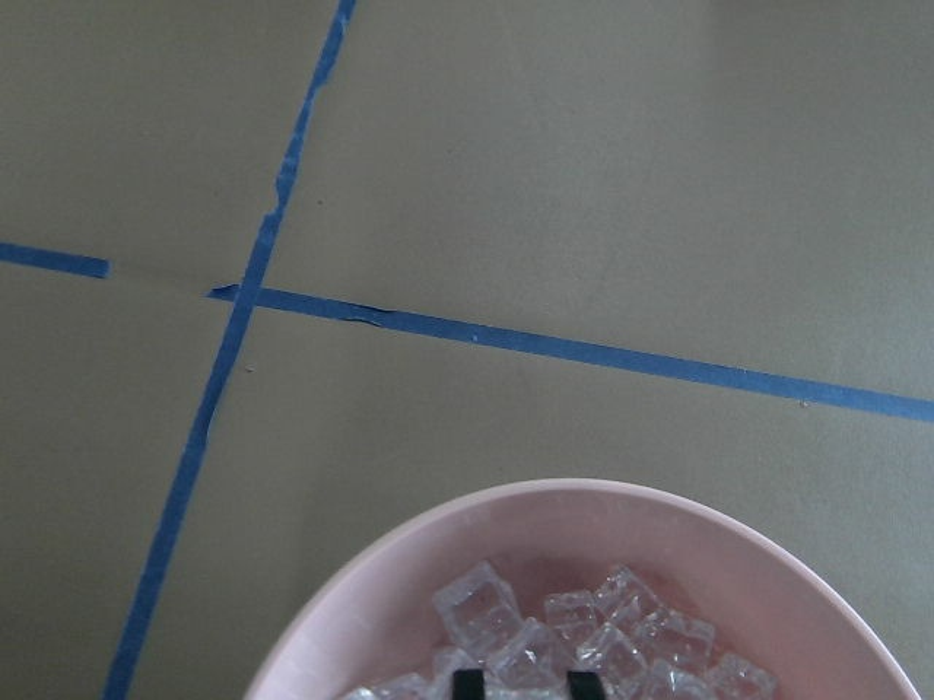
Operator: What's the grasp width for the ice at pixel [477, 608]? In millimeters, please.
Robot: 27 millimeters
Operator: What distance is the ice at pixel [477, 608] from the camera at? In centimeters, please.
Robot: 24.6 centimeters
